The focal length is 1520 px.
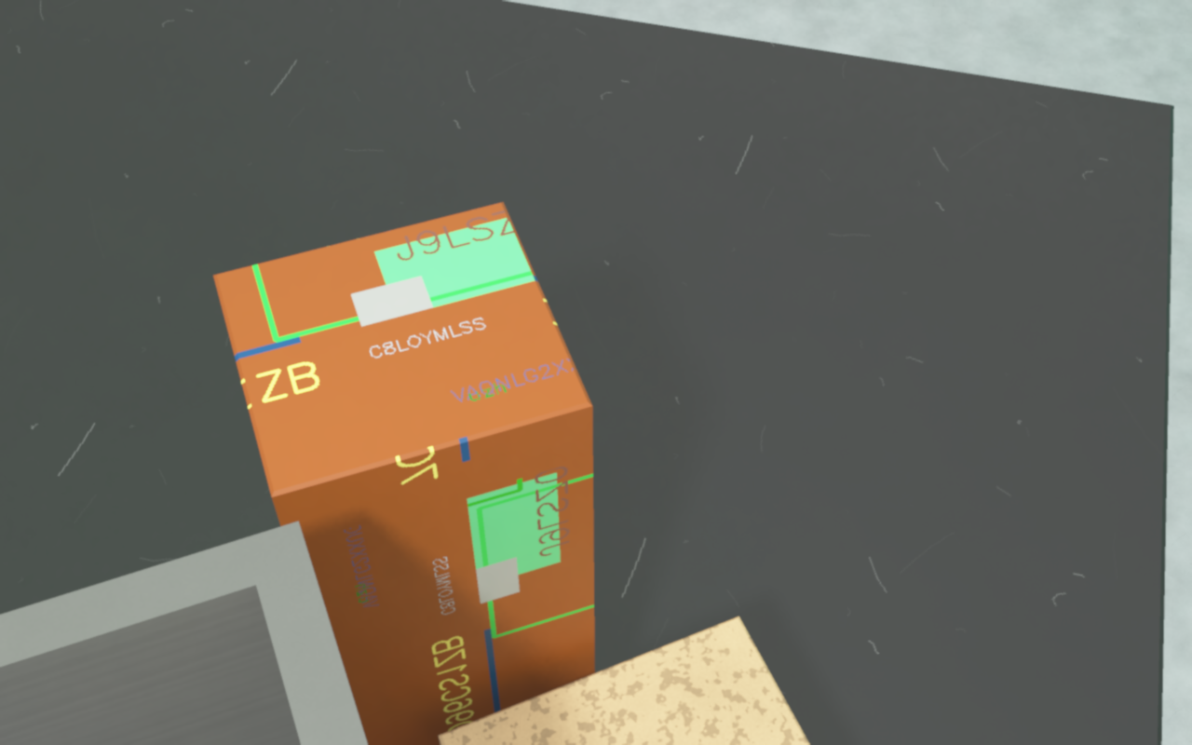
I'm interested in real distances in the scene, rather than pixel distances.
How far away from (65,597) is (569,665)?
177 mm

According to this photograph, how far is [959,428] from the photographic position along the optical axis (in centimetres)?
57.7

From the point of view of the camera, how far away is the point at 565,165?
0.665 meters

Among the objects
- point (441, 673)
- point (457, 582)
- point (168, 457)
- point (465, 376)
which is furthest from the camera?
point (168, 457)

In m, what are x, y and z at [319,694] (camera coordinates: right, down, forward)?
(-0.049, 0.057, 0.269)

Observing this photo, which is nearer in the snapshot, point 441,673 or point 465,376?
point 465,376

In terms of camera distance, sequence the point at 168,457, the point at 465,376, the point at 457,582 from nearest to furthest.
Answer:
the point at 465,376 < the point at 457,582 < the point at 168,457

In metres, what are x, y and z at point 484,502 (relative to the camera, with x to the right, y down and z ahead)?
(-0.026, 0.030, 0.350)

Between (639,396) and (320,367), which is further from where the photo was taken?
(639,396)

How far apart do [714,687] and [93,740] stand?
17.8 centimetres

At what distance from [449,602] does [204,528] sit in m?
0.202

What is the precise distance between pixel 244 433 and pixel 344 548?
0.804 feet

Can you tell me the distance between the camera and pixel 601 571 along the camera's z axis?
539 millimetres

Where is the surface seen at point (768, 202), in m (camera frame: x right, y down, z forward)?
(0.074, -0.073, 0.651)

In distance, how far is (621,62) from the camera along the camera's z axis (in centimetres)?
70.7

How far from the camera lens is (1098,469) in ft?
1.855

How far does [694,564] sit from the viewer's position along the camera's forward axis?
21.29 inches

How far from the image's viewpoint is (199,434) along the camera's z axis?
0.577 metres

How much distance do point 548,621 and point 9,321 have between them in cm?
31.7

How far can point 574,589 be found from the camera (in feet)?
1.297

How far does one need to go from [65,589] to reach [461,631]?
0.210m

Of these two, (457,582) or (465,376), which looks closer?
(465,376)

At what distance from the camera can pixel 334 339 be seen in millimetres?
346
